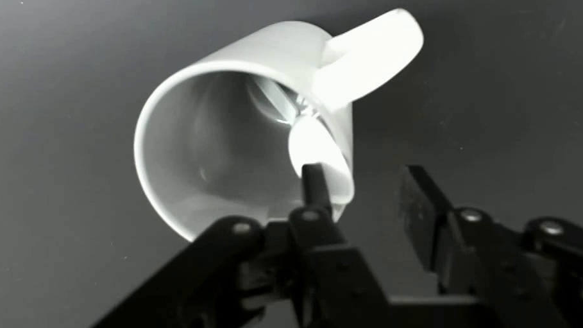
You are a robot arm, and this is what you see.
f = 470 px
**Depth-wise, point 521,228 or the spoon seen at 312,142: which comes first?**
spoon seen at 312,142

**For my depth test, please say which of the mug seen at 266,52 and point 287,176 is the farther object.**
point 287,176

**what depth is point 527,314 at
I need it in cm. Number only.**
8.5

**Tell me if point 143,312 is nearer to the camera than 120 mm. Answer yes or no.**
Yes.

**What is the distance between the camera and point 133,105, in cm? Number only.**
32.5

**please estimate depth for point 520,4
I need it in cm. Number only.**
25.0

